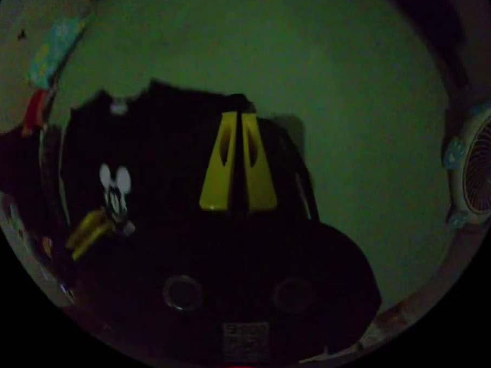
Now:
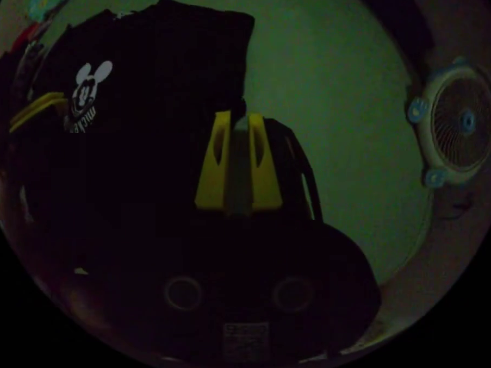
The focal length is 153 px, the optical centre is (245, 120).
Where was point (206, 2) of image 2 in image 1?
[203, 77]
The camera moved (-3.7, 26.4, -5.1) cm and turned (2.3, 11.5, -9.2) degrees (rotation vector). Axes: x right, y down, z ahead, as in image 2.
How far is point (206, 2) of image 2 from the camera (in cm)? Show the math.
In image 1: (203, 77)
Lens distortion: too large to triangulate
Depth ≈ 40.2 cm
